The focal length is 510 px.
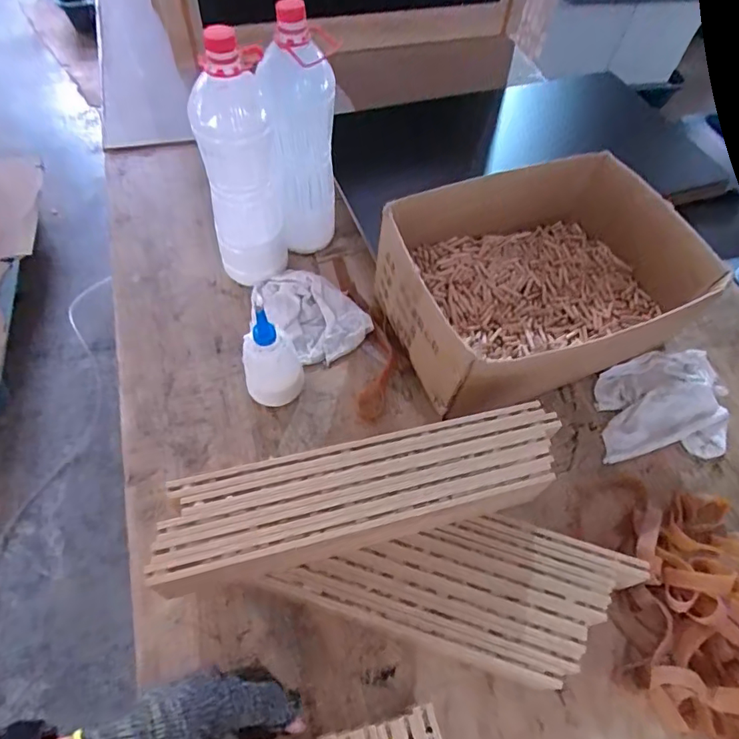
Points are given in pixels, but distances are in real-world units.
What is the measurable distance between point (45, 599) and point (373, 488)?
1193 mm

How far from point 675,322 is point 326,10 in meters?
0.852

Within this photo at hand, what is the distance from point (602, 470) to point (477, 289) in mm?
268

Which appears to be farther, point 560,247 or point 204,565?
point 560,247

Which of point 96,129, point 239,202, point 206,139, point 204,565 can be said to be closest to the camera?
point 204,565

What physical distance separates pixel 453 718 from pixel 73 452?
1.308 m

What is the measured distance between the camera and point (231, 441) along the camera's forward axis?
1.947 ft

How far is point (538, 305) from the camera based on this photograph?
2.187ft

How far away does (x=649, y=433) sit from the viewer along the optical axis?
617mm

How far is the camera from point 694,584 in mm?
478

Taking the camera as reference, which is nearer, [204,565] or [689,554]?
[204,565]

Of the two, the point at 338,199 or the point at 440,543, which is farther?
the point at 338,199

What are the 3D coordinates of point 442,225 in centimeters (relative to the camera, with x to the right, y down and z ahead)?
(9.6, -18.9, 66.2)

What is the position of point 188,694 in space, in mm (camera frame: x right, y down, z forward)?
(-128, 231, 363)

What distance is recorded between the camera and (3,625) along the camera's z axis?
1.184 metres

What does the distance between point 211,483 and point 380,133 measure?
2.249ft

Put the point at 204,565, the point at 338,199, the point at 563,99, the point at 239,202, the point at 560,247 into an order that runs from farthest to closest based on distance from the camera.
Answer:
the point at 563,99, the point at 338,199, the point at 560,247, the point at 239,202, the point at 204,565

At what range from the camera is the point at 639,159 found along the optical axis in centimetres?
195.9

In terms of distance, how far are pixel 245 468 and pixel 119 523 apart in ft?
3.586

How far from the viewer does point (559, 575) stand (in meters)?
0.470

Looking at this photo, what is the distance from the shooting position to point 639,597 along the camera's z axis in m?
0.500

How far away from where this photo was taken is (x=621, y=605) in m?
0.514

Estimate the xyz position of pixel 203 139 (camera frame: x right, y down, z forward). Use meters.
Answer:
(-0.174, -0.242, 0.532)
